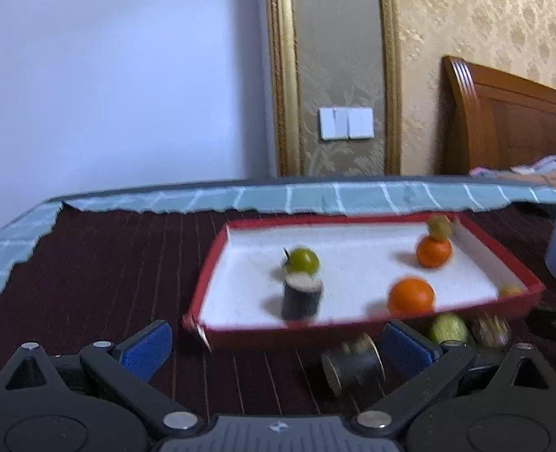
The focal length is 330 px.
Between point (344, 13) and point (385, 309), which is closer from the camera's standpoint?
point (385, 309)

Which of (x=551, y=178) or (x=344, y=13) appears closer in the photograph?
(x=344, y=13)

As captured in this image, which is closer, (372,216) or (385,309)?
(385,309)

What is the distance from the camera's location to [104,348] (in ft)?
0.288

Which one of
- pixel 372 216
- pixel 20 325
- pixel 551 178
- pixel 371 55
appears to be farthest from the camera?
pixel 551 178

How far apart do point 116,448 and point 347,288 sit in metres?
0.297

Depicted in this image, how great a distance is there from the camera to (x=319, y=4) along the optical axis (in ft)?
2.621

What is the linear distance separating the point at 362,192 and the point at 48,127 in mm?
927

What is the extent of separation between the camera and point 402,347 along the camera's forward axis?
0.359 ft

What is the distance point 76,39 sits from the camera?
745mm

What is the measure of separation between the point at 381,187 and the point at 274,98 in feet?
1.384

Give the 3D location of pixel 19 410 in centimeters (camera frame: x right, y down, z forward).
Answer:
(-5.8, 4.0, 4.8)

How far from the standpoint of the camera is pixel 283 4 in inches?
29.75

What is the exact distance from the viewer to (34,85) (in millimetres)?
751

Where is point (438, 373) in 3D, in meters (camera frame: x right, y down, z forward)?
(0.042, 0.038, 0.073)

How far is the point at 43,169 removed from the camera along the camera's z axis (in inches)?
33.41

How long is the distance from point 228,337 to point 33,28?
3.653 feet

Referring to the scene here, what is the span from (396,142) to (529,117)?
29.33 inches

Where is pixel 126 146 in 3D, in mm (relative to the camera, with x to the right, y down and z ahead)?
(-455, -245, 904)

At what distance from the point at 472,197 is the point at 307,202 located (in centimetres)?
32.8

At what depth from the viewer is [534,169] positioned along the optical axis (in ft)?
3.442

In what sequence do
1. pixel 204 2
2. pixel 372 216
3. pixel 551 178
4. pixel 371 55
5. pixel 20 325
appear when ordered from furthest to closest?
pixel 551 178, pixel 371 55, pixel 204 2, pixel 372 216, pixel 20 325

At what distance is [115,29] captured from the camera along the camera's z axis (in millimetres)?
768
